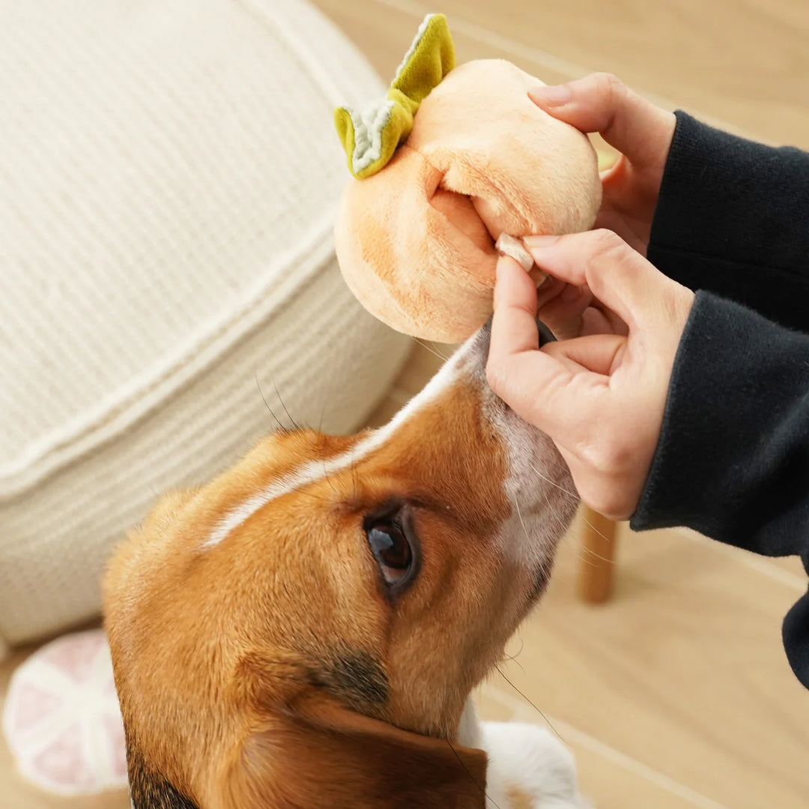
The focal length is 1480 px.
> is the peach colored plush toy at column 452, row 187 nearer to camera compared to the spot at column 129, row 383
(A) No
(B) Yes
(B) Yes
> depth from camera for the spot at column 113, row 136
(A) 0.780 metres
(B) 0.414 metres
(A) 0.780 metres
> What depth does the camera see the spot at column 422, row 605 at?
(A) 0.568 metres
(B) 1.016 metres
(A) 0.568 metres
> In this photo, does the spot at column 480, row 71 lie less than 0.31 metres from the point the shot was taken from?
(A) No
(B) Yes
(A) No
